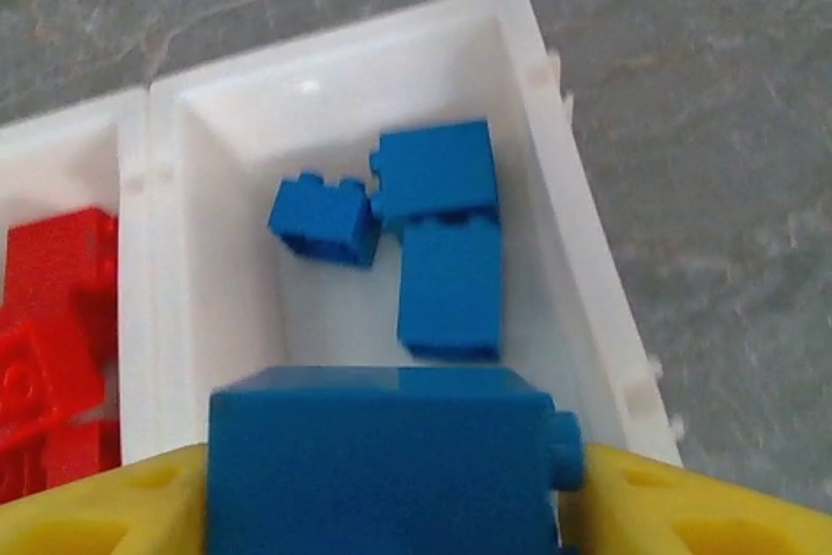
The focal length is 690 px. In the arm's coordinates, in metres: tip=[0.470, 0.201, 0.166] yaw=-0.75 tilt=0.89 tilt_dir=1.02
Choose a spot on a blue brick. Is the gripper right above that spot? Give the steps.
Blue brick: pixel (380, 488)
Going straight down, the gripper lands at: (398, 476)
Gap right in the picture ≈ 0.003 m
Gap up in the picture ≈ -0.002 m
Picture right, in the arm's axes = (cos(yaw), sin(yaw)) = (cos(-0.75), sin(-0.75)) = (0.732, -0.682)
Picture up, in the arm's axes = (-sin(yaw), cos(yaw)) = (0.682, 0.732)
Move = gap right × picture right + gap up × picture up = 0.003 × (0.732, -0.682) + (-0.002) × (0.682, 0.732) = (0.001, -0.004) m
Target = tip + move = (0.470, 0.201) + (0.001, -0.004) = (0.471, 0.197) m
Length of the move = √(0.001² + (-0.004)²) = 0.004 m
Lined up (within 0.02 m)? 0.004 < 0.02, so yes
